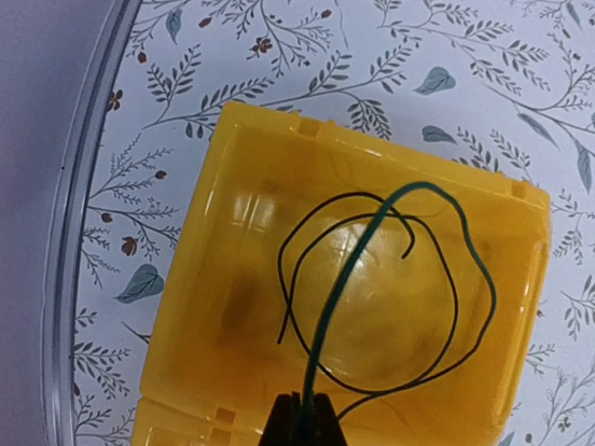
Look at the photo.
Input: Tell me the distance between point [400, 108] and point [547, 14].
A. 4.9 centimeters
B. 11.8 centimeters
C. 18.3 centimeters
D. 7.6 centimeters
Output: C. 18.3 centimeters
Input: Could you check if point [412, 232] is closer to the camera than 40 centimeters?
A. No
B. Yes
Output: B. Yes
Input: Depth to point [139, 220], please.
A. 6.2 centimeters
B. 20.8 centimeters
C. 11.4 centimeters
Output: B. 20.8 centimeters
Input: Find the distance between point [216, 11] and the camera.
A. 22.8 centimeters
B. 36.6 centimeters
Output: A. 22.8 centimeters
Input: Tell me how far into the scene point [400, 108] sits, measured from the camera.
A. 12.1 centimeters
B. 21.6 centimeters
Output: B. 21.6 centimeters
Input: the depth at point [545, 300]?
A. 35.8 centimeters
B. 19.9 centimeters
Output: B. 19.9 centimeters
